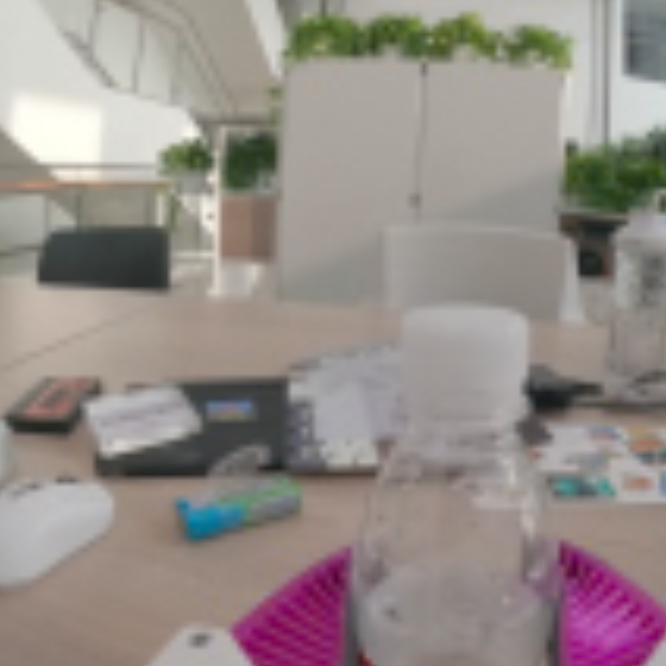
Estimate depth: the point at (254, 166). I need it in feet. ~10.2 feet.
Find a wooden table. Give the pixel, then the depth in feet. (128, 612), 0.8 feet
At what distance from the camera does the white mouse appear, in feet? ~0.9 feet.
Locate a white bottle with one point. (656, 285)
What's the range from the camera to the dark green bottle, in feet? Not in frame.
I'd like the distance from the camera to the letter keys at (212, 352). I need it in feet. No letter keys in this image.
